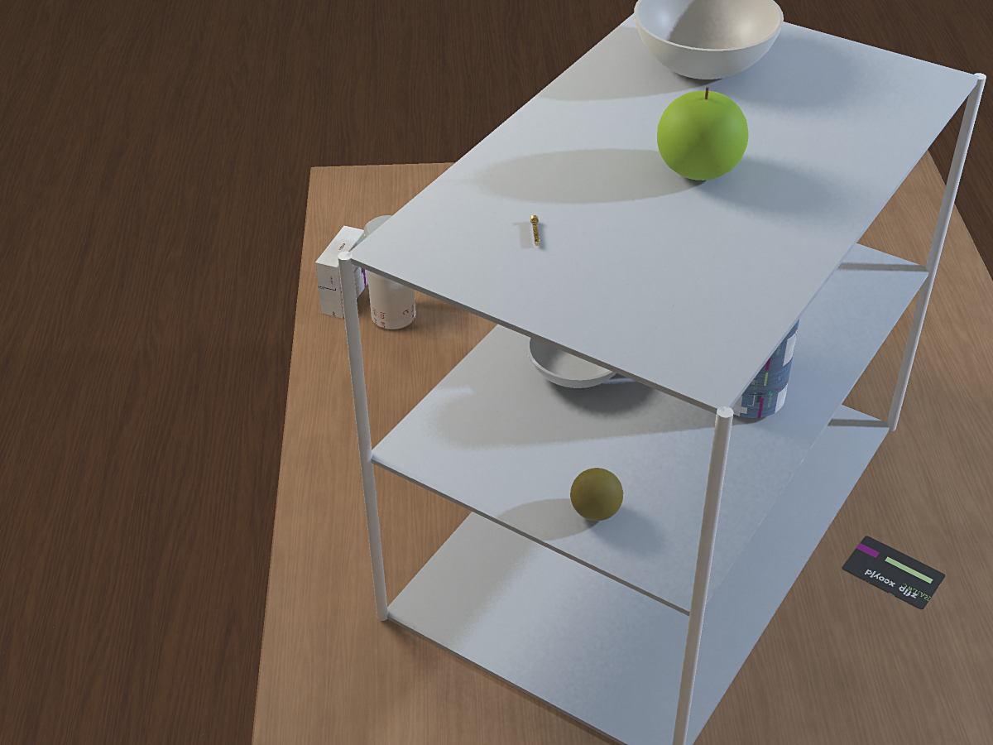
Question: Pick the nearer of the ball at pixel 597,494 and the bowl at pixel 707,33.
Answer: ball

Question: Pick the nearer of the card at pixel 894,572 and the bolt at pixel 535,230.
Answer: bolt

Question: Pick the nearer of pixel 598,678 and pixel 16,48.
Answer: pixel 598,678

